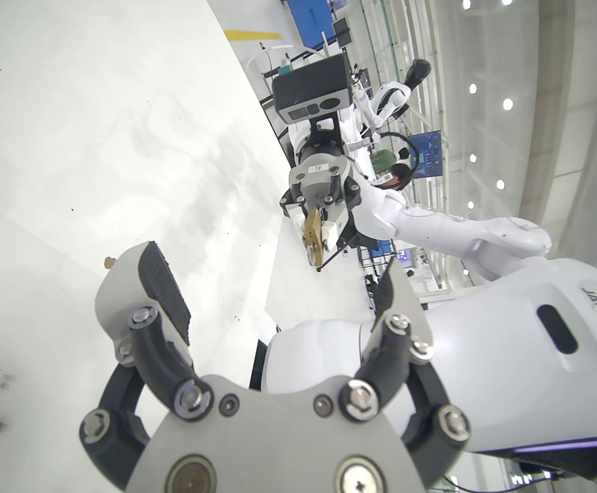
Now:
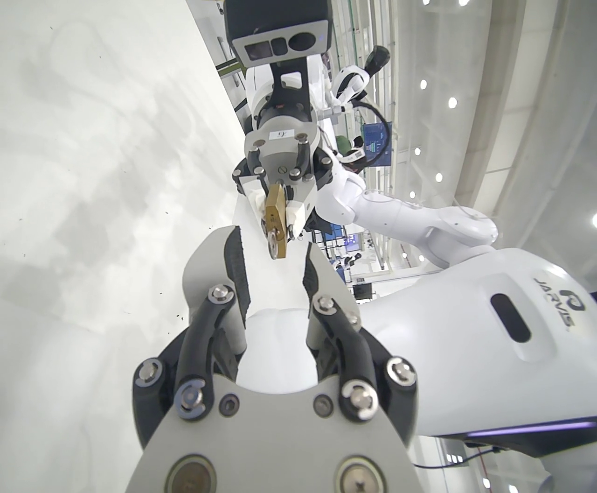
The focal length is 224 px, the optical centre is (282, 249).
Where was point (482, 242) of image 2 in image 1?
[534, 254]
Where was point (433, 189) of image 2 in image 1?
[494, 197]
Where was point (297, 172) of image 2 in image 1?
[330, 199]
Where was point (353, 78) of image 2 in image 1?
[394, 93]
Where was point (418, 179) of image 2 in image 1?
[476, 188]
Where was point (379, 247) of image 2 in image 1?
[435, 264]
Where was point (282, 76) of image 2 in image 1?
[318, 122]
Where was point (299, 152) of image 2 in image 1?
[332, 182]
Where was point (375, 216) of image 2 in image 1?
[417, 230]
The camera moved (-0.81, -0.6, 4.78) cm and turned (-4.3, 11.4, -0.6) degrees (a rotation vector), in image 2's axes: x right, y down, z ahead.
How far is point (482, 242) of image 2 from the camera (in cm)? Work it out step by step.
In image 1: (534, 254)
Lens distortion: too large to triangulate
Estimated depth ~ 43.2 cm
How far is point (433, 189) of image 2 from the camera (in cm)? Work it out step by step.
In image 1: (494, 197)
Lens distortion: too large to triangulate
Estimated depth ~ 500.9 cm
